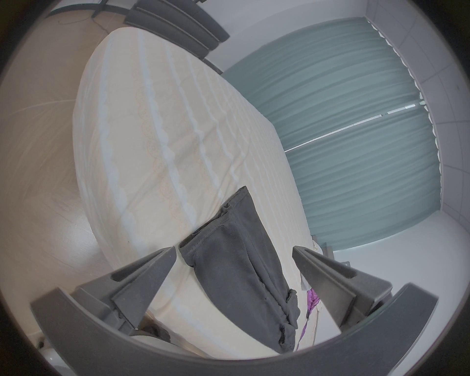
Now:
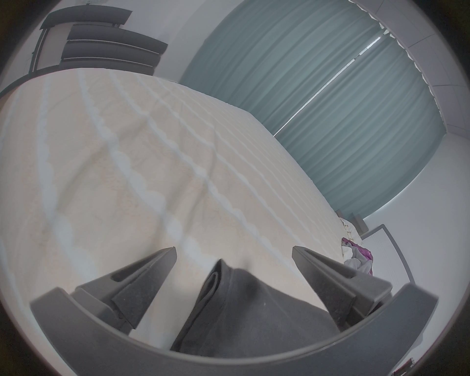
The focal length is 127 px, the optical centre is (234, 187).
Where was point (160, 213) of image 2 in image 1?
[230, 161]
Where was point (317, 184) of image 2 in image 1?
[304, 206]
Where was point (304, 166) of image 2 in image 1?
[299, 187]
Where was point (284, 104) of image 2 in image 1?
[304, 129]
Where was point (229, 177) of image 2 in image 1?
[252, 162]
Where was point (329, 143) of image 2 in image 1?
[327, 176]
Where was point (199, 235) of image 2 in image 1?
[239, 176]
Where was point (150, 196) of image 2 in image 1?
[228, 154]
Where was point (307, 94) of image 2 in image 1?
[326, 129]
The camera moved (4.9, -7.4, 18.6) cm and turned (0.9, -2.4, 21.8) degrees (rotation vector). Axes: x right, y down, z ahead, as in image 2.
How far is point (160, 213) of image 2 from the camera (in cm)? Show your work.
Same point in image 1: (230, 161)
Lens distortion: too large to triangulate
Depth ≈ 10.3 cm
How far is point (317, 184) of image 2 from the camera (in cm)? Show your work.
Same point in image 1: (304, 206)
Lens distortion: too large to triangulate
Depth ≈ 142.3 cm
